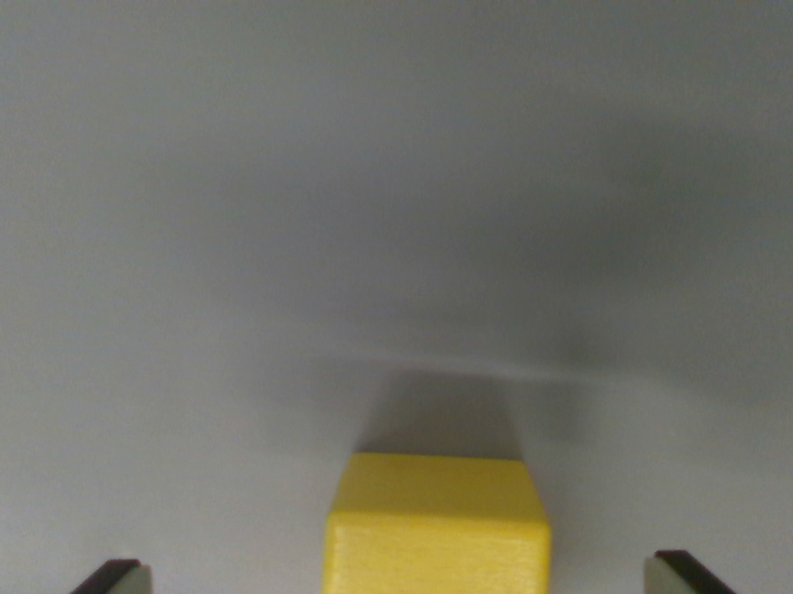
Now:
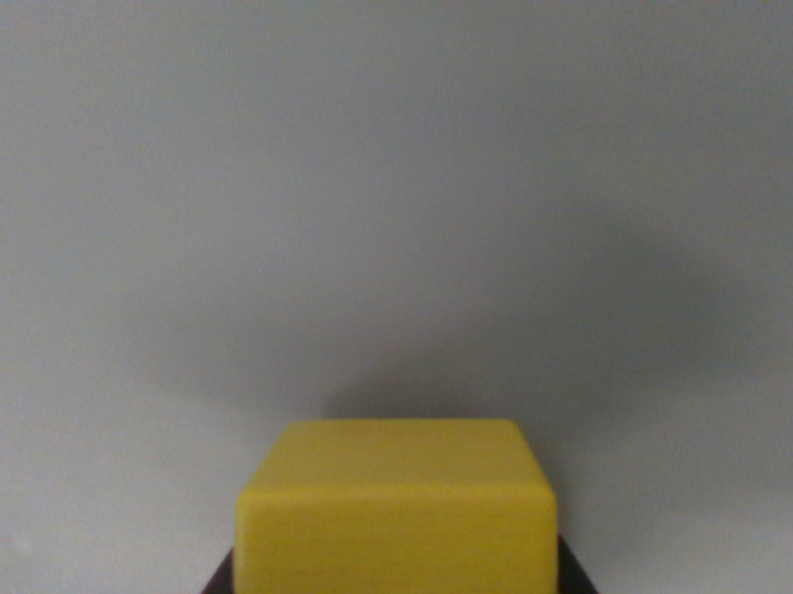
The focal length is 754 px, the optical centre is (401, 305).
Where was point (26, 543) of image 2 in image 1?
[140, 553]
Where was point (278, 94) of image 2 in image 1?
[338, 204]
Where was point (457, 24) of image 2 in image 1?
[475, 151]
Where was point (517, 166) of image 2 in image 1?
[522, 258]
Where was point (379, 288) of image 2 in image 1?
[416, 352]
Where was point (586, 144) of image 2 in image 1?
[575, 241]
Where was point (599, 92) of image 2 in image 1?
[584, 202]
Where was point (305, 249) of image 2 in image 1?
[359, 322]
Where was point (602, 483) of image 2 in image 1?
[591, 501]
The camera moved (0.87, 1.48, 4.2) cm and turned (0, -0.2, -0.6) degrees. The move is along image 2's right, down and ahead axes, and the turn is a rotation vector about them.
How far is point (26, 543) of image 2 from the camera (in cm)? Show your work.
In image 1: (140, 553)
Lens distortion: small
Without the rotation = (140, 553) rotated by (0, 0.2, 0.6) degrees = (140, 550)
Parallax in x = 140 - 26 = 114 px
Pixels from centre = 140 - 401 = -261 px
Depth = (focal length · move right - pixels from centre · move ahead) / parallax = (754 · 0.87 - (-261) · 4.2) / 114 = (655.98 - (-1096.2)) / 114 = 1752.18 / 114 = 15.4 cm
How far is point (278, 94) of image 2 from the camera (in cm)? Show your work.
In image 1: (338, 204)
Lens distortion: small
Without the rotation = (338, 204) rotated by (0, 0.2, 0.6) degrees = (342, 203)
Parallax in y = 203 - 94 = 109 px
Pixels from centre = 203 - 305 = -102 px
Depth = (focal length · move down - pixels from centre · move ahead) / parallax = (754 · 1.48 - (-102) · 4.2) / 109 = (1115.92 - (-428.4)) / 109 = 1544.32 / 109 = 14.2 cm
